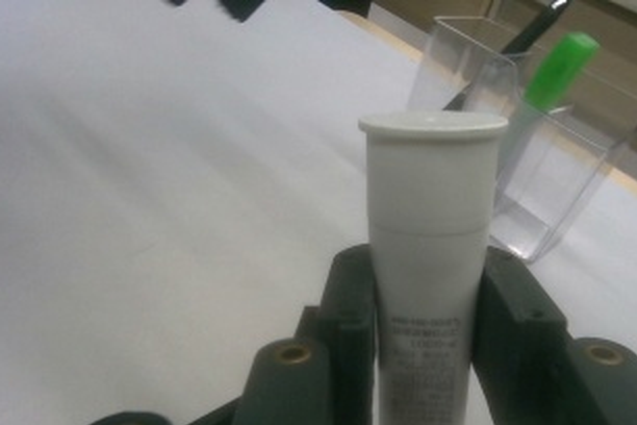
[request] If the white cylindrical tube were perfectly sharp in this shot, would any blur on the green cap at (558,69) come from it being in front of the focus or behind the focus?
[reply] behind the focus
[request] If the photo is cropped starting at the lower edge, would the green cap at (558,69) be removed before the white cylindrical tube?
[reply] no
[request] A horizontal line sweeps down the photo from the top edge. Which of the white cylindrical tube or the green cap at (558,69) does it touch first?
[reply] the green cap
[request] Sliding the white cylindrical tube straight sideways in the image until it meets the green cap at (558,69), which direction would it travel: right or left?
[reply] right
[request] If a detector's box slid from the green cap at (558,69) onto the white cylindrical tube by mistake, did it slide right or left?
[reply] left
